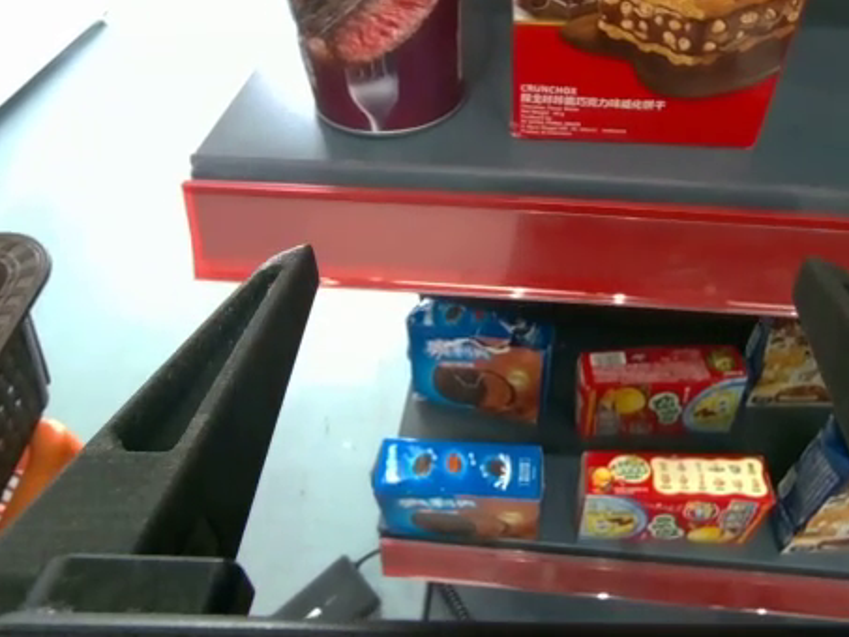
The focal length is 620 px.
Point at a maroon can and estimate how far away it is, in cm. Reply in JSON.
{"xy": [375, 8], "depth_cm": 21.7}
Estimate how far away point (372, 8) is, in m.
0.217
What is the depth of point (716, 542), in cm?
52.6
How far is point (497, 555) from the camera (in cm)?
52.6
